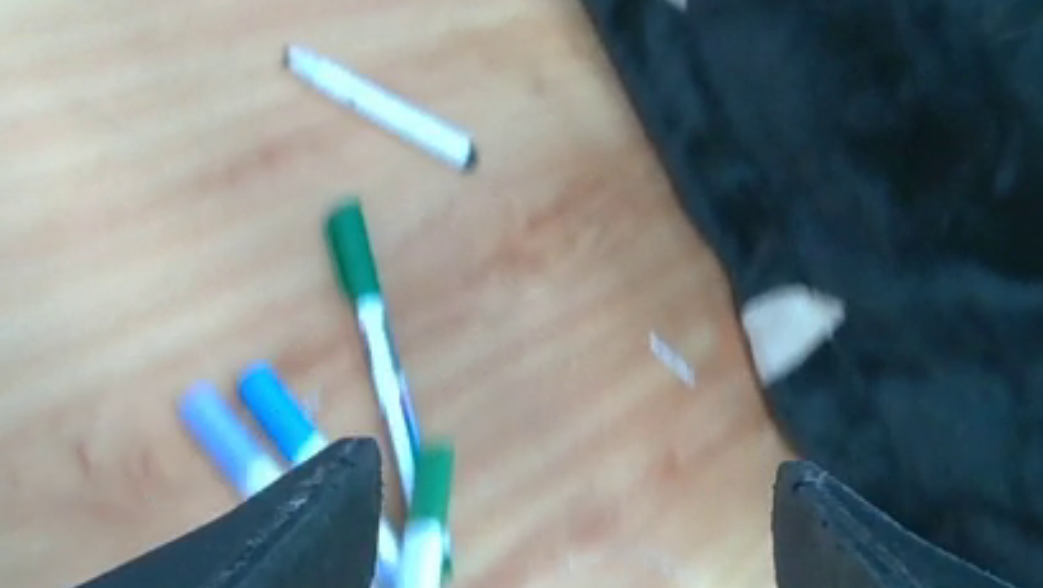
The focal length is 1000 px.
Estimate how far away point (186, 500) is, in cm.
29.9
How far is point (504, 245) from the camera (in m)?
0.40
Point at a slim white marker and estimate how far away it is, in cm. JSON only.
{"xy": [349, 90], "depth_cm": 39.7}
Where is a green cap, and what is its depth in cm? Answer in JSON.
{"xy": [344, 225], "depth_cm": 35.9}
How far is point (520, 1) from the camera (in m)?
0.48
